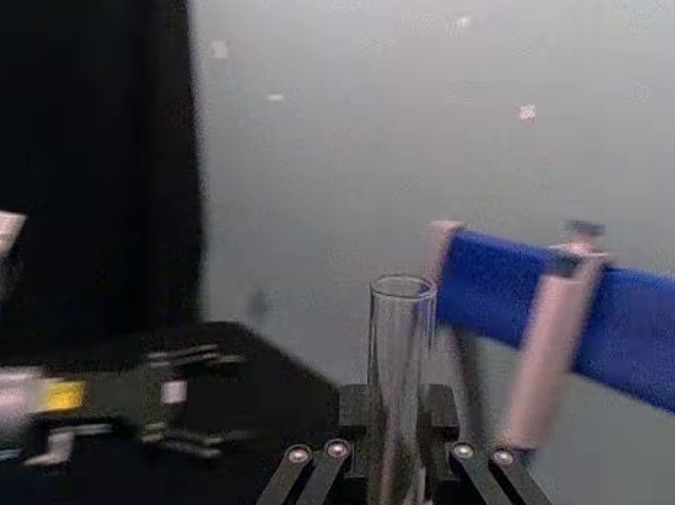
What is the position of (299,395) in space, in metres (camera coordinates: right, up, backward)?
(-0.047, -0.182, -0.745)

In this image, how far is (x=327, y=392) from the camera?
0.75 meters

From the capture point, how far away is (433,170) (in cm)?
58.5

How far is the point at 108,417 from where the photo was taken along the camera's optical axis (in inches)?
16.54

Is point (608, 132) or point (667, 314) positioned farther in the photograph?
point (608, 132)

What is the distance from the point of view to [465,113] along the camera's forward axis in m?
0.54

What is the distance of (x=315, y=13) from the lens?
2.349 ft

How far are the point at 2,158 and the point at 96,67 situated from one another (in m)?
0.21

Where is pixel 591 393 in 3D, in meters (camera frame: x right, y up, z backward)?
(0.211, -0.117, -0.468)

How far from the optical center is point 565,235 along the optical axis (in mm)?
469

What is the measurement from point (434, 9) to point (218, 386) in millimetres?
534

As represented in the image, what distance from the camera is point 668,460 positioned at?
0.42 meters

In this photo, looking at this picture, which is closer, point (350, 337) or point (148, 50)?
point (350, 337)

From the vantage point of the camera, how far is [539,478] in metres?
0.52

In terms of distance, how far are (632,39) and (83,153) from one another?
0.85 m

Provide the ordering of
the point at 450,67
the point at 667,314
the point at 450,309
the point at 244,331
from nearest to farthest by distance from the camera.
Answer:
the point at 667,314 < the point at 450,309 < the point at 450,67 < the point at 244,331

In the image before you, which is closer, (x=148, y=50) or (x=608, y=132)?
(x=608, y=132)

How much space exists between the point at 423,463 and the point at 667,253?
343 mm

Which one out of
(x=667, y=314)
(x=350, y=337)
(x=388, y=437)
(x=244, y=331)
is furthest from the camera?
(x=244, y=331)

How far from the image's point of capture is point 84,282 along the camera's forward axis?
997mm

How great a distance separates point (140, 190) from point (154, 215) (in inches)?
2.03

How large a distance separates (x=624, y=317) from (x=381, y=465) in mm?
230

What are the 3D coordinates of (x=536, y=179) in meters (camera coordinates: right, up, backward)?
(0.173, 0.064, -0.485)
